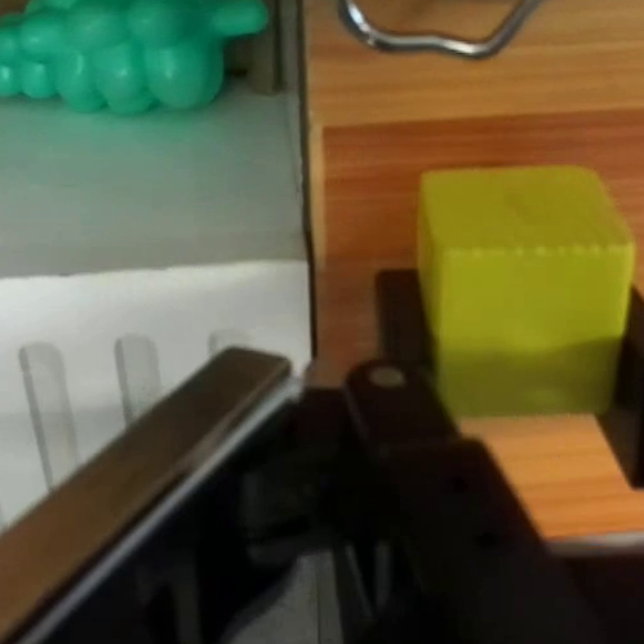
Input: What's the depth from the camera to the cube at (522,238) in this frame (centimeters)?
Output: 14.3 centimeters
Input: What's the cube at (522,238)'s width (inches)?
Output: 1.2 inches
